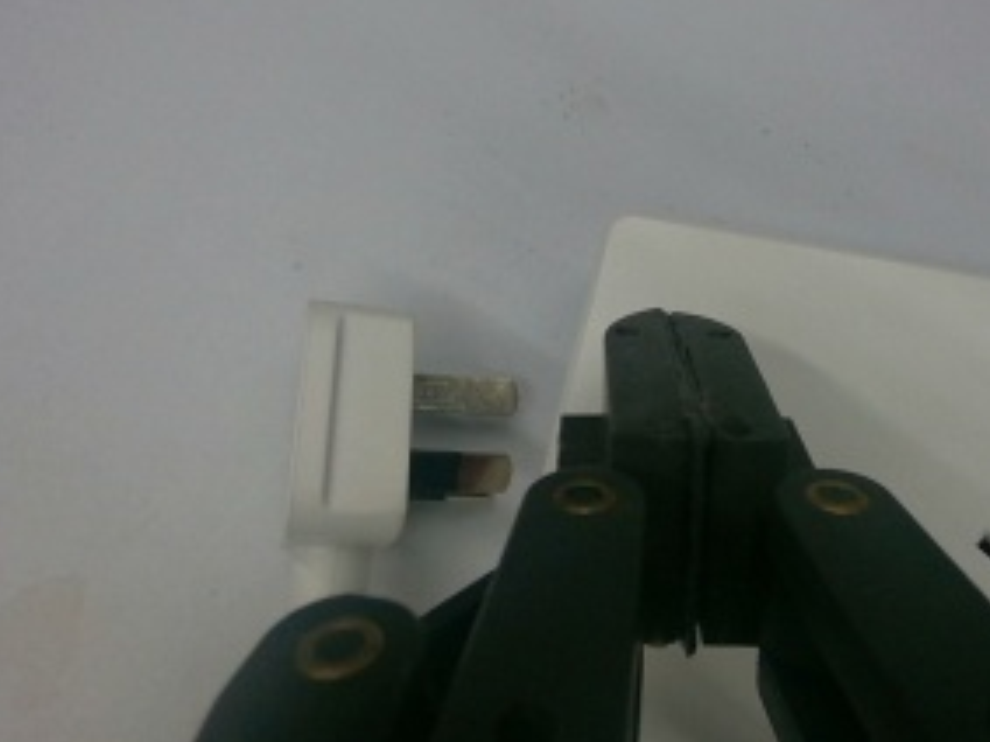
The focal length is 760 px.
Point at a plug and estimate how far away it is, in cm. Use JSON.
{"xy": [362, 474], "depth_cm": 10.5}
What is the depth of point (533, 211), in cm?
15.4
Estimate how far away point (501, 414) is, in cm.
13.4
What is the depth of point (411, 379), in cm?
11.2
